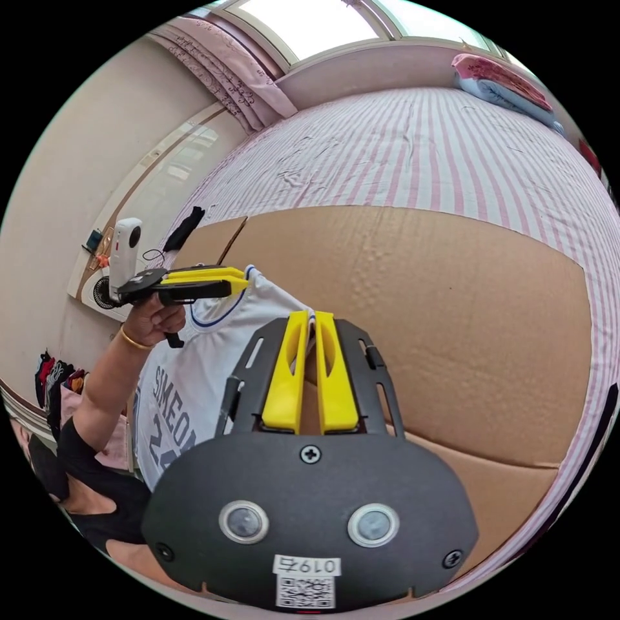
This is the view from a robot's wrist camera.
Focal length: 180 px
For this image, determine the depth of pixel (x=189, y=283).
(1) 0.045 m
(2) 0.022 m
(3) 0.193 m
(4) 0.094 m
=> 3
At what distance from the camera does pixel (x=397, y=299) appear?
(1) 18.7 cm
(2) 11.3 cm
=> 1
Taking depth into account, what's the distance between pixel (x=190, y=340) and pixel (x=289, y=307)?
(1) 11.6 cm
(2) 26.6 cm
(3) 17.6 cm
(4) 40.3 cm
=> 2
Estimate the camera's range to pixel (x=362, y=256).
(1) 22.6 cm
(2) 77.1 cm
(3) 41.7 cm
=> 1
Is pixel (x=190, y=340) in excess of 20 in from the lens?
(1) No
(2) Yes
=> 1
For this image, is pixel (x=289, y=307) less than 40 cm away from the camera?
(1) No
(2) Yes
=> 2
